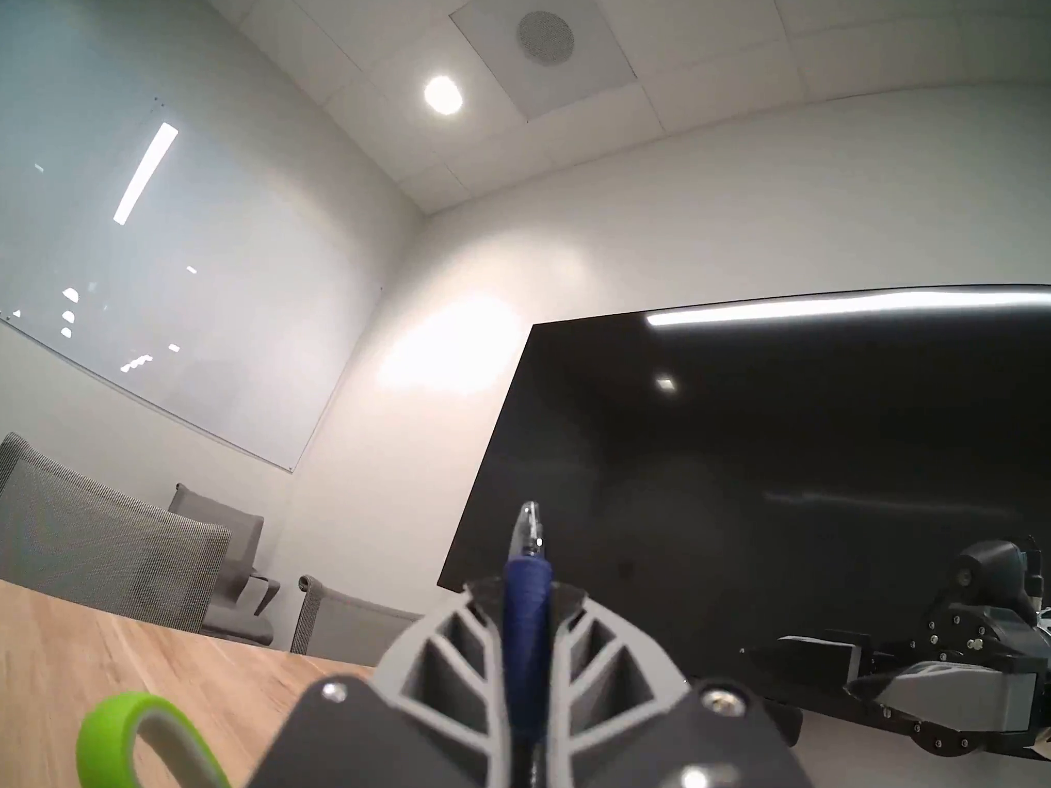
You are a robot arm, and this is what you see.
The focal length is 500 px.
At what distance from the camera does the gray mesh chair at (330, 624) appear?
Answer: 1.027 m
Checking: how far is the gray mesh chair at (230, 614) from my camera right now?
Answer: 1.984 m
